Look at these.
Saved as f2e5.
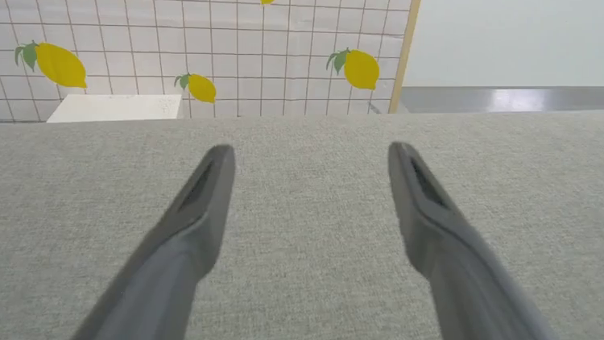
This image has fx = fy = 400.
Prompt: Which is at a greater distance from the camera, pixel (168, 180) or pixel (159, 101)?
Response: pixel (159, 101)

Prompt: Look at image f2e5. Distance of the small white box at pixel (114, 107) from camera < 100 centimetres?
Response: yes

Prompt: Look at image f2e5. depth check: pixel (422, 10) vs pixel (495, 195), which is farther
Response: pixel (422, 10)

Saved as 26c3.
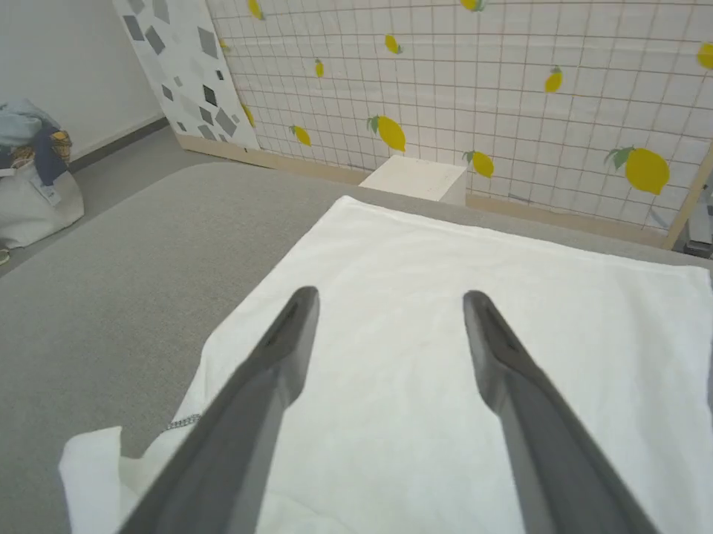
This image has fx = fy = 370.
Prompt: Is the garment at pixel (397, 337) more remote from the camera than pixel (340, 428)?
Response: yes

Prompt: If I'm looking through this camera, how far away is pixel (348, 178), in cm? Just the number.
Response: 119.0

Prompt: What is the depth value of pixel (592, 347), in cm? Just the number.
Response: 24.5

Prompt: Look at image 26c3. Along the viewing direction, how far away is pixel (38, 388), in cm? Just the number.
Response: 31.6

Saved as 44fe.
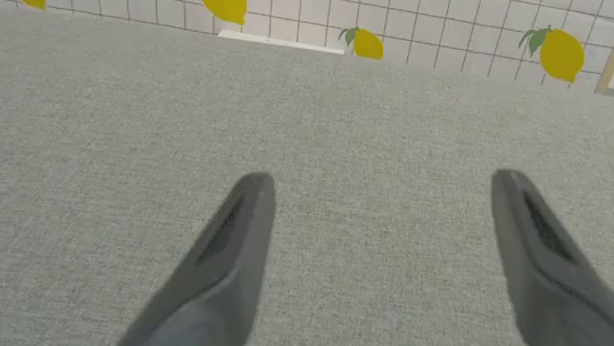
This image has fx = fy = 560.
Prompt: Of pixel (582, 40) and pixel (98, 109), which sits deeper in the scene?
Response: pixel (582, 40)

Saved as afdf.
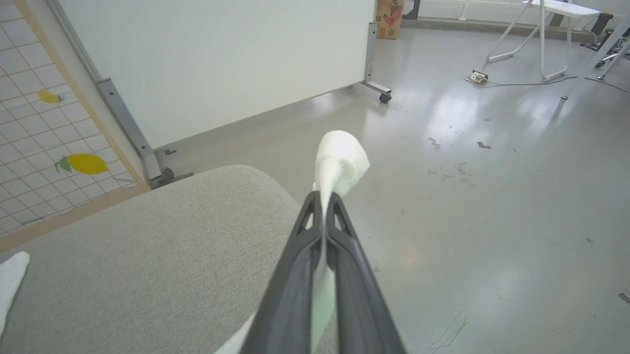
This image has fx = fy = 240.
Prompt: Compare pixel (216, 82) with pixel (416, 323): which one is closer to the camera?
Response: pixel (416, 323)

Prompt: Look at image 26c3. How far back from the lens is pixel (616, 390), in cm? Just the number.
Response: 22.0

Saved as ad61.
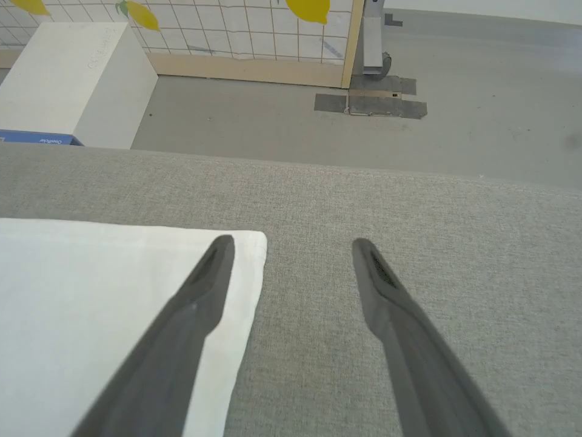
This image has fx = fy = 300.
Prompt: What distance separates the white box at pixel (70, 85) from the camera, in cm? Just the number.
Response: 54.8

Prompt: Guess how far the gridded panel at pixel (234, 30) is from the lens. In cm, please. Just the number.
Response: 59.8

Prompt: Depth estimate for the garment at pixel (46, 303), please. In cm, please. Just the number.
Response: 17.2

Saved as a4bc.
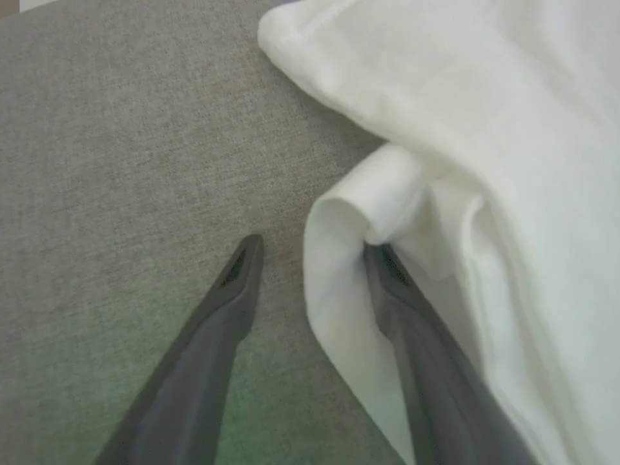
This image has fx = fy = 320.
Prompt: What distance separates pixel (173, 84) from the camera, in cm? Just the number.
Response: 10.9

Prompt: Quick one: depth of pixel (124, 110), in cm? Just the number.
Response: 10.7

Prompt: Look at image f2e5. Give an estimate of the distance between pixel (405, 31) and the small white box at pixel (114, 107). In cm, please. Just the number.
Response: 60.4

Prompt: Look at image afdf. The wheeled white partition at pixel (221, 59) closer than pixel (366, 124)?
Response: yes

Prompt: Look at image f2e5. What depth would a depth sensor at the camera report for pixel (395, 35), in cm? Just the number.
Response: 80.1

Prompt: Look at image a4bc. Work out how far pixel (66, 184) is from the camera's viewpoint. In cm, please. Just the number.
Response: 10.2

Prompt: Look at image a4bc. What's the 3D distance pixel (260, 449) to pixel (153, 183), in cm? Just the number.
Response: 8.7

